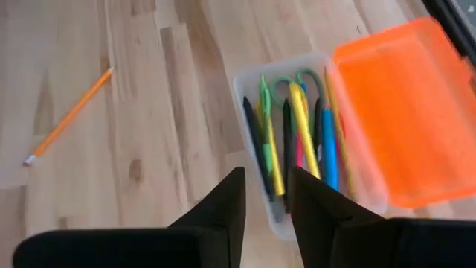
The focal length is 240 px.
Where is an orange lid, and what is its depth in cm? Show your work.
Position in the image: (405, 73)
Opposite edges: (389, 29), (453, 198)
Span in the image = sqrt((453 - 389)^2 + (198 - 29)^2) = 181 px
Physical span: about 21.8 cm
Depth = focal length * physical span / span in the image = 240 * 21.8 / 181 = 28.9 cm
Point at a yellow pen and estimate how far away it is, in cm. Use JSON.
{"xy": [294, 88], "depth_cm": 30.5}
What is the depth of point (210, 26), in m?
0.39
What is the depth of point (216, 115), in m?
0.34
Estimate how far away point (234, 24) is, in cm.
38.3
